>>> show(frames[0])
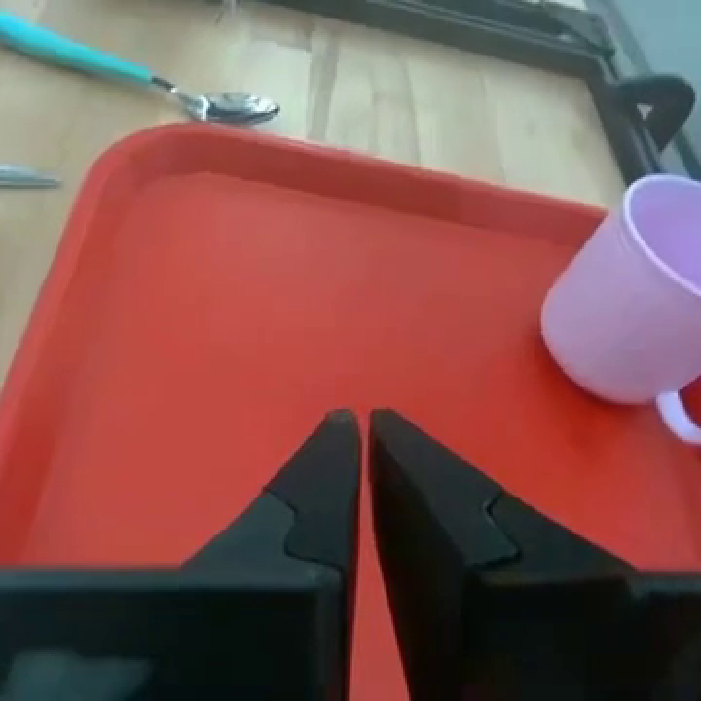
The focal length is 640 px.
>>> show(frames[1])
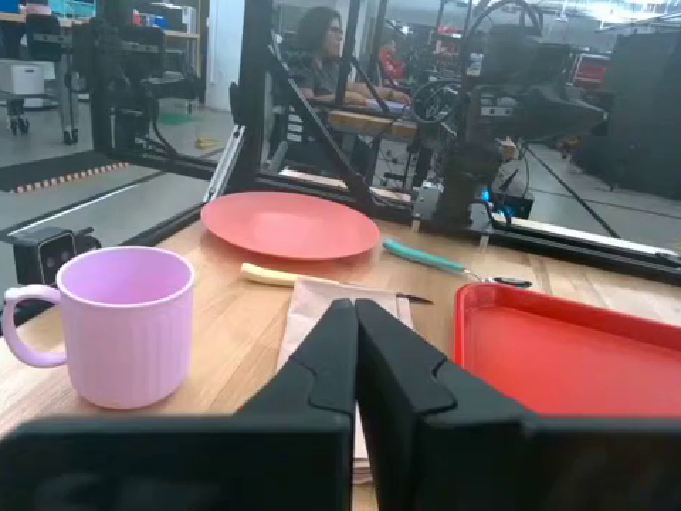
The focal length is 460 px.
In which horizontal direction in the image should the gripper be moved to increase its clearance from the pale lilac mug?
Right.
